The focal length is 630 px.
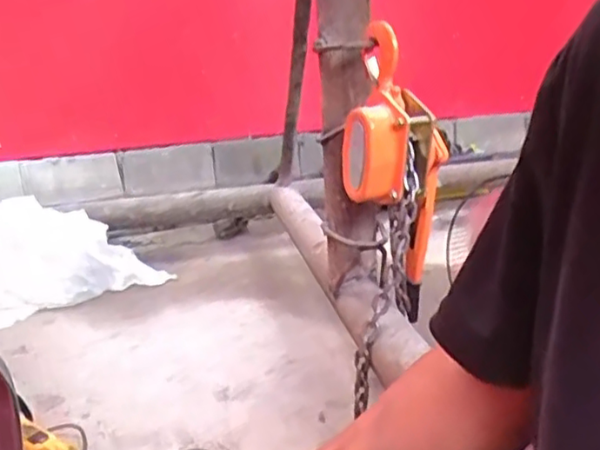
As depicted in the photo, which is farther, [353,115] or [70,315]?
[70,315]

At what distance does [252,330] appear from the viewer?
180.7cm

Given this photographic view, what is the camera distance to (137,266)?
2189 millimetres

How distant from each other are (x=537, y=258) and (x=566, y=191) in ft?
0.165

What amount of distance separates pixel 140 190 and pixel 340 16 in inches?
61.01

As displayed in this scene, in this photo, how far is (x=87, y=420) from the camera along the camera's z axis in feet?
4.509

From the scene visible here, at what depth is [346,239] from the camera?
4.599ft

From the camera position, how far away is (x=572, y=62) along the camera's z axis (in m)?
0.309

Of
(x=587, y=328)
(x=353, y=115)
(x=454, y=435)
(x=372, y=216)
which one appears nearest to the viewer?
(x=587, y=328)

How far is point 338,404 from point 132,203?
1261 millimetres

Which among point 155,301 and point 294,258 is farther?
point 294,258

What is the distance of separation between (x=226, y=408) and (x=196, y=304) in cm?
62.9

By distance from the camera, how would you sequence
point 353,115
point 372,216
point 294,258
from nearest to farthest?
point 353,115 < point 372,216 < point 294,258

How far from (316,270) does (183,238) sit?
40.32 inches

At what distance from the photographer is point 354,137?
1157 mm

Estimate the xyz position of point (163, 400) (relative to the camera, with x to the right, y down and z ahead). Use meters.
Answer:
(-0.318, 0.411, 1.476)

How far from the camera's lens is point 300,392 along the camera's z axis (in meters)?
1.500

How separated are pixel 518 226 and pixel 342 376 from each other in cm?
124.2

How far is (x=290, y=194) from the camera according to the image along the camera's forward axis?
2671 millimetres

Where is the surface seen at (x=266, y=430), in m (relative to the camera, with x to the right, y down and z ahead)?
(-0.070, 0.431, 1.324)

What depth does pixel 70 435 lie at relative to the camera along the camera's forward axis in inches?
51.38

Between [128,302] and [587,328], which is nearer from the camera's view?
[587,328]

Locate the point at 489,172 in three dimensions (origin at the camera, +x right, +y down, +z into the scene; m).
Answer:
(0.770, -0.214, 2.569)
